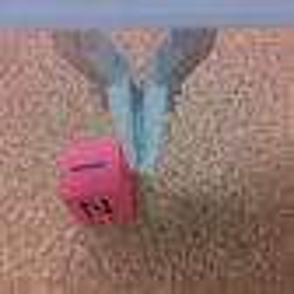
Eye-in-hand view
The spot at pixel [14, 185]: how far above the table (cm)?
0.0 centimetres.
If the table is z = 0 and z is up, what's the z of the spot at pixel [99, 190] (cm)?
3.4 centimetres.
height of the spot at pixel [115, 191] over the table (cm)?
3.2 centimetres.
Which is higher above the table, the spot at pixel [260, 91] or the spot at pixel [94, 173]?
The spot at pixel [94, 173].
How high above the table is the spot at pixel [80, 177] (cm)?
3.5 centimetres.
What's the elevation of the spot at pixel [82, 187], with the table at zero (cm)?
3.5 centimetres.
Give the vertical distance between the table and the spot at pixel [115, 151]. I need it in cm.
3.5 centimetres.
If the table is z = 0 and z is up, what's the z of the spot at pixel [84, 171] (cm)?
3.5 centimetres.
